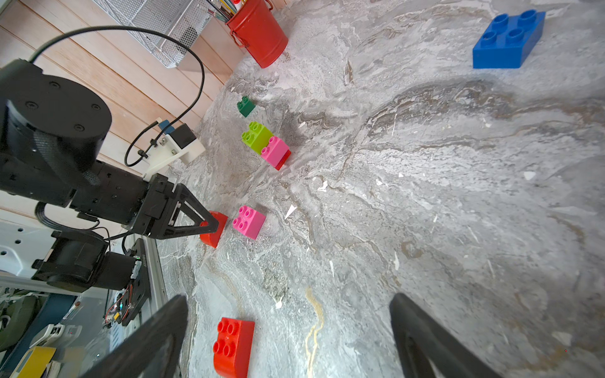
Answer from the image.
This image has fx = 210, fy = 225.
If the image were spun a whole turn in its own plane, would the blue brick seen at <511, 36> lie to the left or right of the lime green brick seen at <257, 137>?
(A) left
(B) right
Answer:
B
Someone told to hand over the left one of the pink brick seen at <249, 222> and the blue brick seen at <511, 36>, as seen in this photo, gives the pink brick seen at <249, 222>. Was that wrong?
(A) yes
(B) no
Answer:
B
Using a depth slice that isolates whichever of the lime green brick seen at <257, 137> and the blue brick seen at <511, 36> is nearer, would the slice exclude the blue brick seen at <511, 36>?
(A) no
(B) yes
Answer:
A
